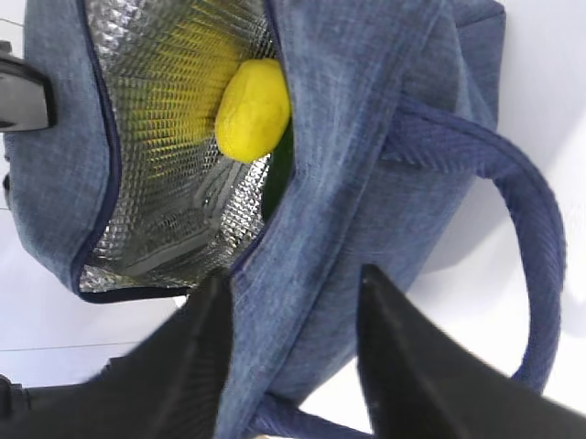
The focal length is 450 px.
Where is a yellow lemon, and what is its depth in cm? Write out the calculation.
Location: (253, 110)
Edges: (239, 161), (270, 59)
Apparent size = √((270 − 239)² + (161 − 59)²) = 107 px
Physical size ≈ 7.0 cm
Depth = focal length × physical size / apparent size = 450 × 7.0 / 107 = 29.4 cm
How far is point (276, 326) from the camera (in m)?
0.145
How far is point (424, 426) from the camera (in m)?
0.064
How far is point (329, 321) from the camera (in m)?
0.149
